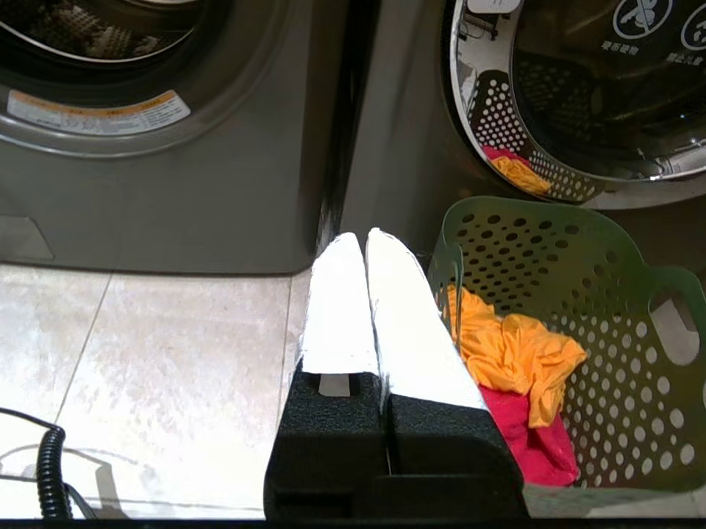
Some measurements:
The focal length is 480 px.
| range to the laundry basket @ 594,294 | 72.3 centimeters |
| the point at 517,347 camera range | 70.3 centimeters |
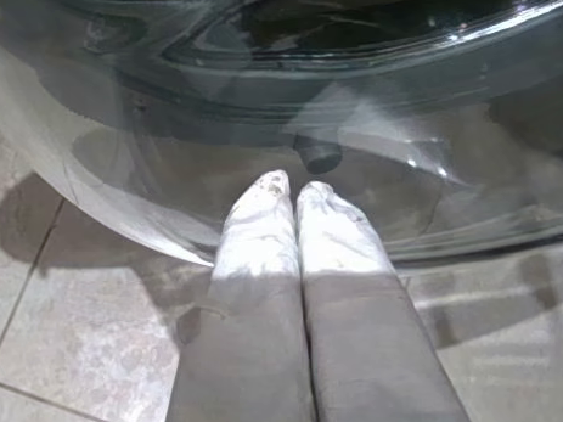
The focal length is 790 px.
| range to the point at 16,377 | 68.6 centimeters |
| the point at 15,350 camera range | 69.4 centimeters |
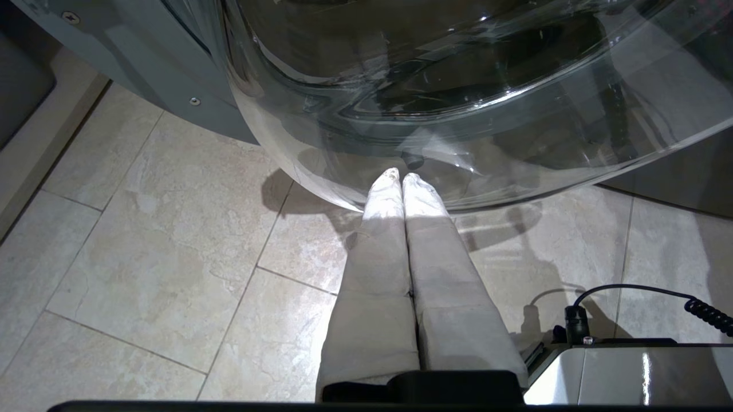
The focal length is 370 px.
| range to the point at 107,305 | 68.9 centimeters |
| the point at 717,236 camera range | 73.9 centimeters |
